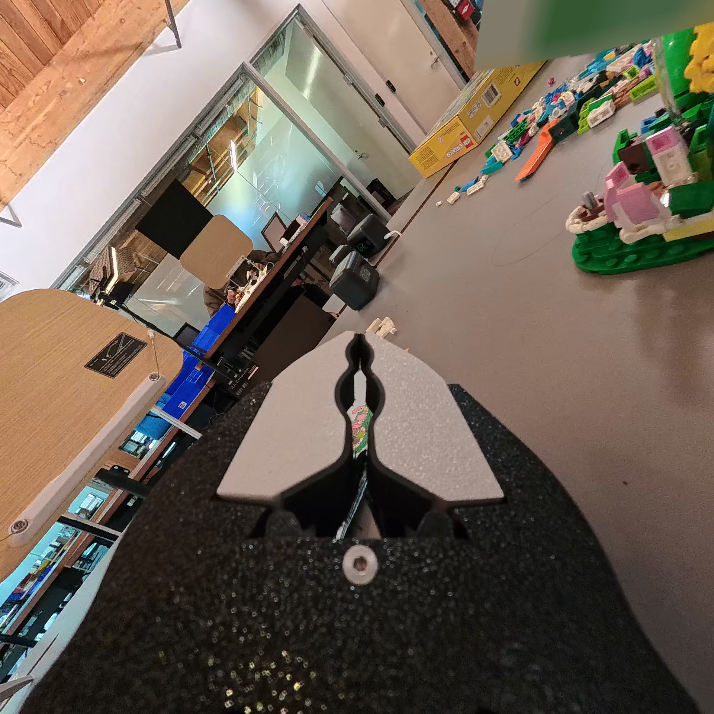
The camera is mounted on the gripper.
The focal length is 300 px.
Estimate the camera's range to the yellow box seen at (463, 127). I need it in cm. Looks like 50.0 cm.
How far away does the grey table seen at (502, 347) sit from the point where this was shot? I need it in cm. 18.4 cm from the camera.
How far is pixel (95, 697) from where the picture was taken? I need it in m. I'd estimate 0.037 m.
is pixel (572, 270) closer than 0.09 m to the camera no
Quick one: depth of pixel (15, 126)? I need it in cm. It's 270.6 cm away.
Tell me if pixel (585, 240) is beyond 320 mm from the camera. no
